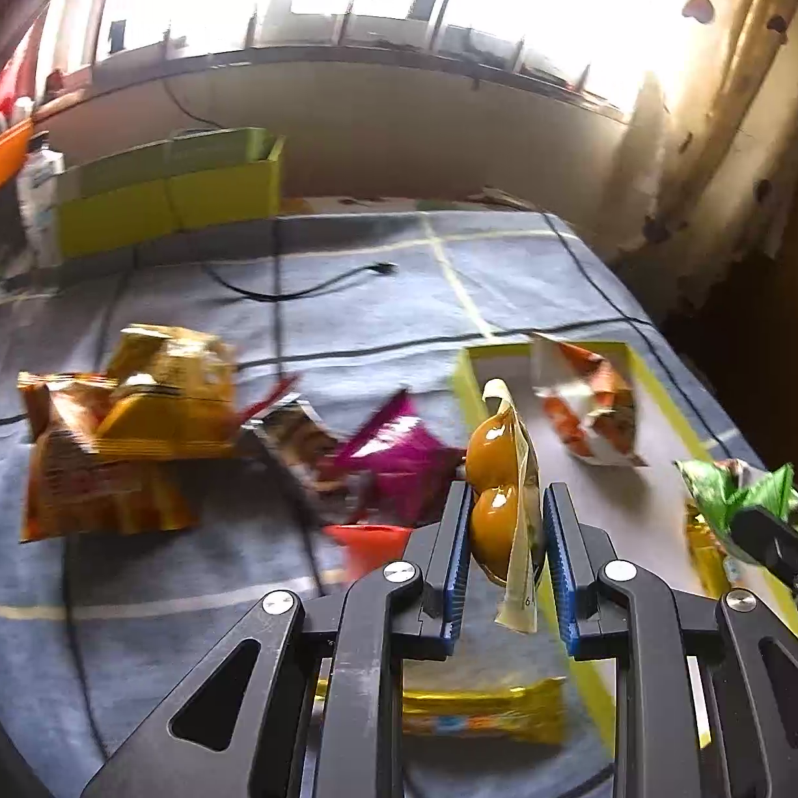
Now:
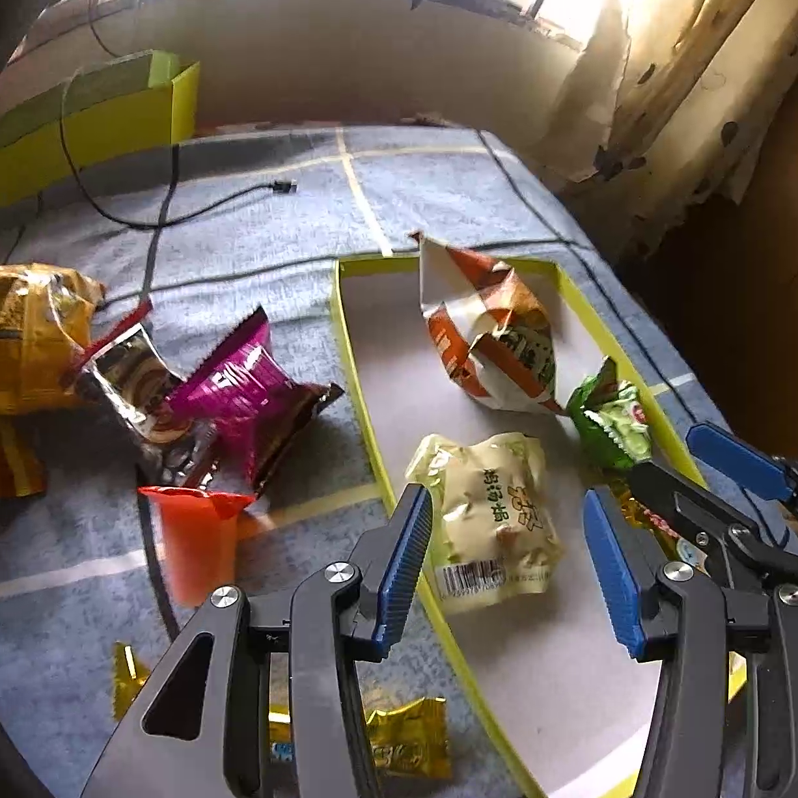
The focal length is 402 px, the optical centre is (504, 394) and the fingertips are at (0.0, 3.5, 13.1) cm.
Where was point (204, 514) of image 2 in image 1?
[392, 546]
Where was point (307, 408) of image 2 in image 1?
[456, 466]
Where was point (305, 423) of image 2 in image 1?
[453, 477]
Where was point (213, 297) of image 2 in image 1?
[348, 369]
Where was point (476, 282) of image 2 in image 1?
[581, 369]
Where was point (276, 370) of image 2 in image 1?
[430, 437]
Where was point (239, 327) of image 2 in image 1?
[392, 401]
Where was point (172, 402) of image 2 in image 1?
[336, 459]
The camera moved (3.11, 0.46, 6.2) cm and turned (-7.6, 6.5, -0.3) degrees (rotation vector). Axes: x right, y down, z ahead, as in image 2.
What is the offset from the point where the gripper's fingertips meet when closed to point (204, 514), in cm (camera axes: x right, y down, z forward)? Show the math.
Match in image 1: (392, 546)
Lens distortion: too large to triangulate
Estimated depth ~ 10.0 cm
Right of the camera ~ -9.8 cm
Down from the camera ~ 3.9 cm
From the fingertips = (right, down, depth) - fingertips = (-9.8, 3.9, 10.0) - (0.0, 3.5, 13.1) = (-9.8, 0.4, -3.1) cm
If I closed now, would that point be between the fingertips? no
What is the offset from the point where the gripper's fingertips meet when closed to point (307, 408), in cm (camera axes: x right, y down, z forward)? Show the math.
Match in image 1: (456, 466)
Lens distortion: too large to triangulate
Estimated depth ~ 15.1 cm
Right of the camera ~ -8.1 cm
Down from the camera ~ 0.6 cm
From the fingertips = (right, down, depth) - fingertips = (-8.1, 0.6, 15.1) - (0.0, 3.5, 13.1) = (-8.1, -2.9, 2.0) cm
If I closed now, would that point be between the fingertips? no
